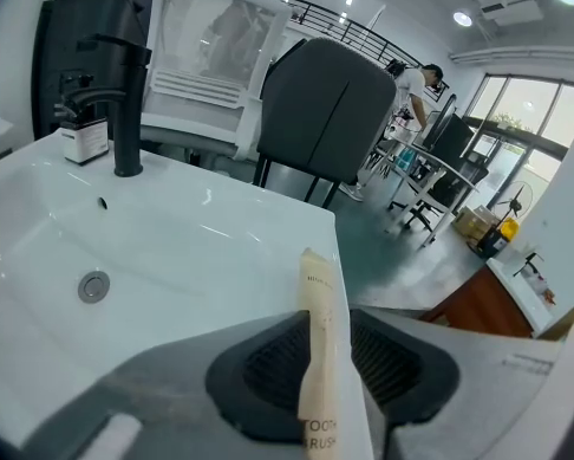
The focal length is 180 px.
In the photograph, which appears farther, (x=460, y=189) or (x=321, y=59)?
(x=460, y=189)

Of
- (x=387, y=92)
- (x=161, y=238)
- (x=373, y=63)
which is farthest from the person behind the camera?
(x=387, y=92)

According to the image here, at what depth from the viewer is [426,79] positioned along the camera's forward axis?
0.952 m

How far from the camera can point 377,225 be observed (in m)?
1.379

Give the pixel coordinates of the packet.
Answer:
(324,363)

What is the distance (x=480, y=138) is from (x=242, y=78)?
5.117 m

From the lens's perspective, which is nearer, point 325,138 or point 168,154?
point 325,138

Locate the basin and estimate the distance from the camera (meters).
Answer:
[181, 233], 0.199 meters

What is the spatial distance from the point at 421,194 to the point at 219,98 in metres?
1.382

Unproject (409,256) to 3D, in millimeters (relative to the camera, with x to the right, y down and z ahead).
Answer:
(938, 219, 1178)

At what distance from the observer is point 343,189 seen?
163.6 centimetres

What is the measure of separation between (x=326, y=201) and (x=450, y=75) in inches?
241.99

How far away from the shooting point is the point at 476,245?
6.253 feet

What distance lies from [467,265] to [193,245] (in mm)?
2435

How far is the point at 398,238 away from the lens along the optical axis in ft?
4.368

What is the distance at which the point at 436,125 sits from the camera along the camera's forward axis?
84.2 centimetres

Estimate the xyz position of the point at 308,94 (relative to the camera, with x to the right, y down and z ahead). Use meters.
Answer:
(0.046, -0.382, 0.423)

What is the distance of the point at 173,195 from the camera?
23.3cm

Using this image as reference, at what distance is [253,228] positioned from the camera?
23.4 cm
